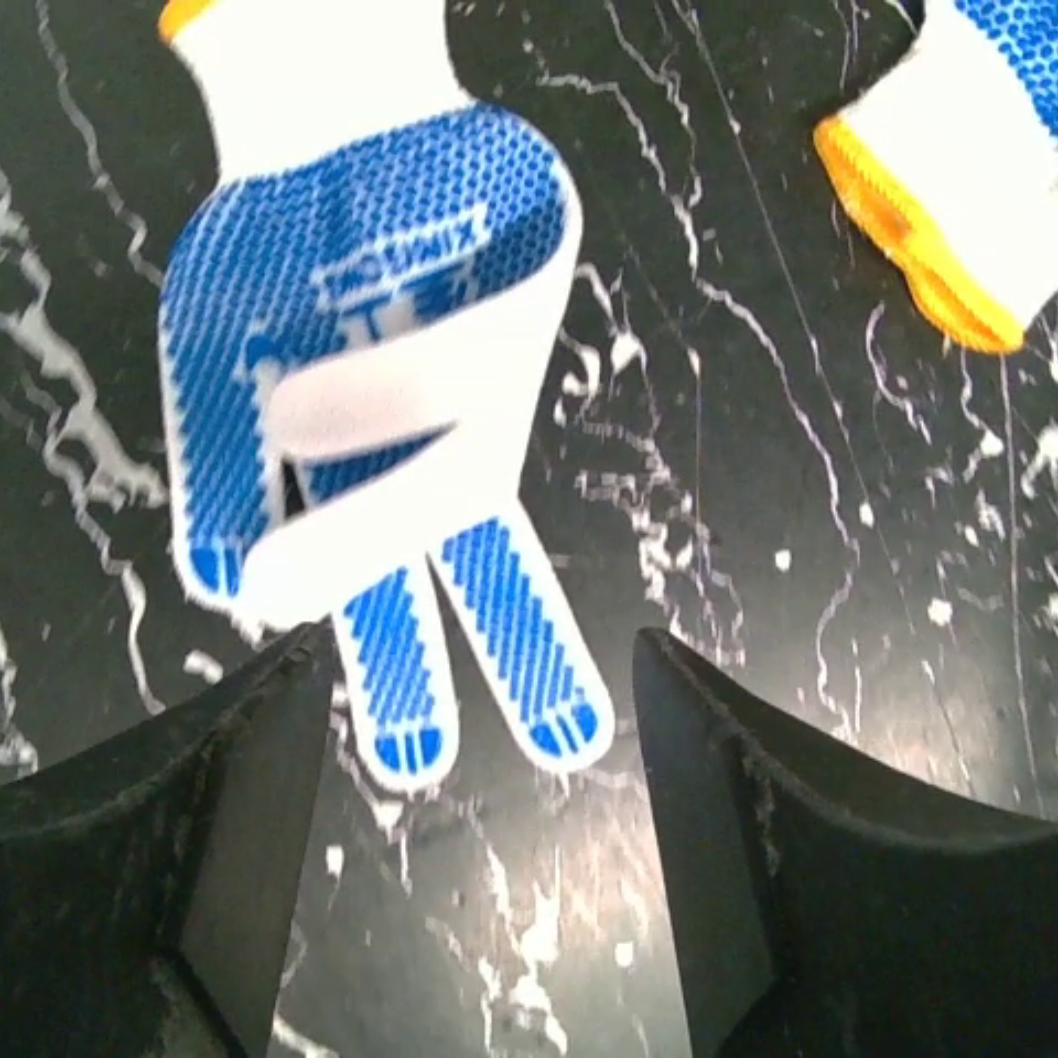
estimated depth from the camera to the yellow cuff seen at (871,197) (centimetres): 22
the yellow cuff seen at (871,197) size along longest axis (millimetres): 77
